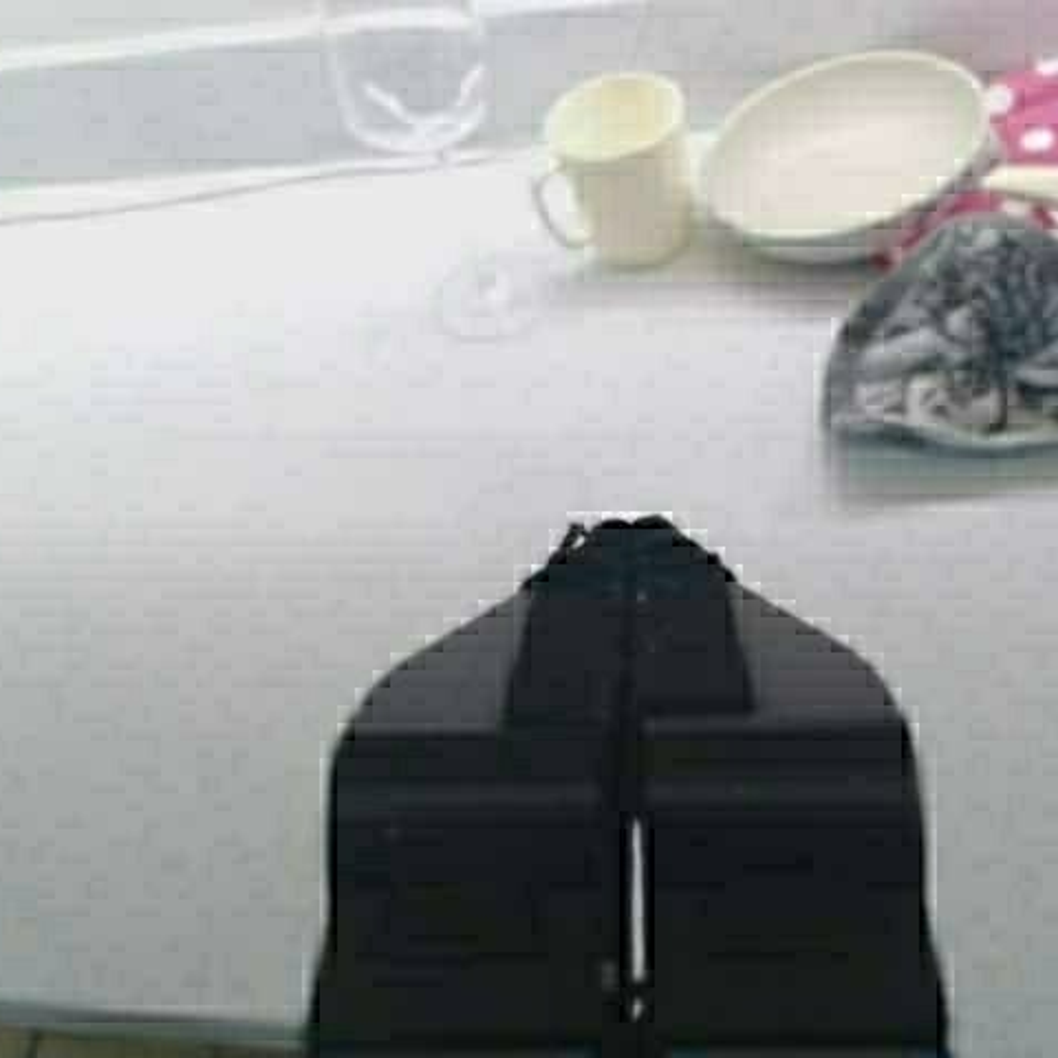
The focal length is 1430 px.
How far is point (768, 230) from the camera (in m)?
0.750
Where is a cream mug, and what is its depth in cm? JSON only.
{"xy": [616, 131], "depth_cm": 74.8}
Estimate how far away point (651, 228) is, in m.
0.765
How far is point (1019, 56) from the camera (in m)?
0.787
